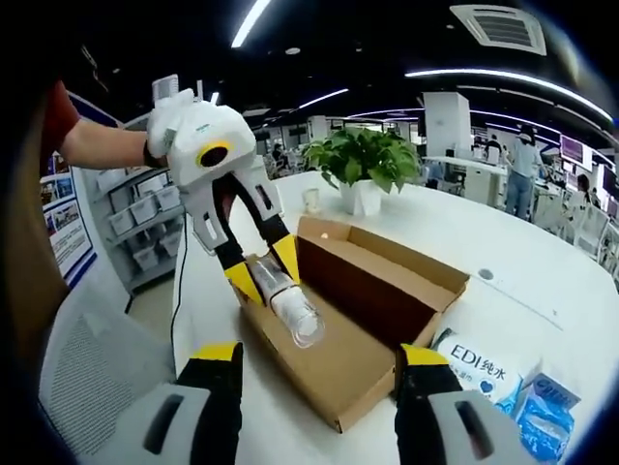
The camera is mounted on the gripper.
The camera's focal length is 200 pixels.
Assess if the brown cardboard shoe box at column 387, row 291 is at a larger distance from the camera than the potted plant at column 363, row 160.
no
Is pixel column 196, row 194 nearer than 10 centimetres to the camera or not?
no
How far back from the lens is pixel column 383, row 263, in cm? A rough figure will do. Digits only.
38
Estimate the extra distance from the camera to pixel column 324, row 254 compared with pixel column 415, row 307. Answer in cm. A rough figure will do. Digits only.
13
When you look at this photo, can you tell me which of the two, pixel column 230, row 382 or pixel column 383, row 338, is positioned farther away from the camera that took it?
pixel column 383, row 338
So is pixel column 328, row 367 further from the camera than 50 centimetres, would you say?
no
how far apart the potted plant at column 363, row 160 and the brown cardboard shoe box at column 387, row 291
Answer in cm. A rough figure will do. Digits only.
45
